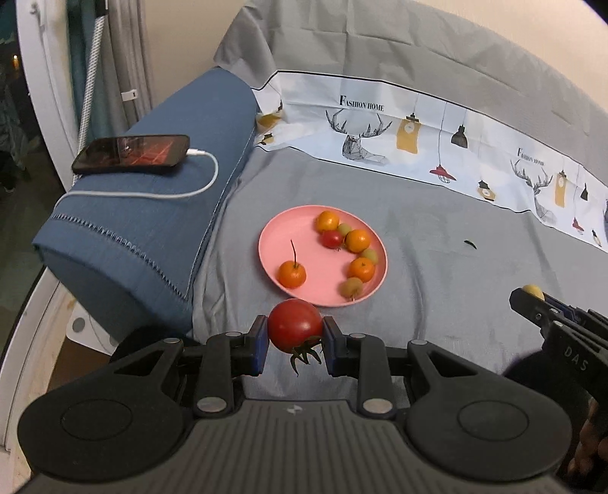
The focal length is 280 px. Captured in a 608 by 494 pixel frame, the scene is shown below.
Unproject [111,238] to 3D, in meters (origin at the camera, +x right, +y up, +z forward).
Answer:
(-0.185, 0.017, 0.238)

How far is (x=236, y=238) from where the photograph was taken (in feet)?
1.41

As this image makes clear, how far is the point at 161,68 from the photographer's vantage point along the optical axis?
80.3 centimetres

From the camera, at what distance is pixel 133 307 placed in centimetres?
25.9

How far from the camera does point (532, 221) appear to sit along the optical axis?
55.1 cm

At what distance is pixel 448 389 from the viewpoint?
61mm

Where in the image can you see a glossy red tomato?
[295,323]

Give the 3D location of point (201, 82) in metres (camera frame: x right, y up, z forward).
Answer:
(-0.218, 0.392, 0.532)

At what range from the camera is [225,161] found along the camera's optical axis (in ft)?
1.49

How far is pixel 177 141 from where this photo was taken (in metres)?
0.33

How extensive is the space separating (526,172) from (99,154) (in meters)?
1.07

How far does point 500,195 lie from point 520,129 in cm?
27.5

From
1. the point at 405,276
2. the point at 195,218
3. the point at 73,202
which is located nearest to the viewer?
the point at 73,202

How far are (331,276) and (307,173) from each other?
26.4 cm

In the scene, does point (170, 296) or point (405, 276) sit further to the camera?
point (405, 276)

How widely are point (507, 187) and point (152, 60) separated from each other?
1.28m

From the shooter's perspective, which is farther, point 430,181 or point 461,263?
point 430,181

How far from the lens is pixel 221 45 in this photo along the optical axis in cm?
59.3

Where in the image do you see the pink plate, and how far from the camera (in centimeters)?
(277, 239), 44.6 centimeters
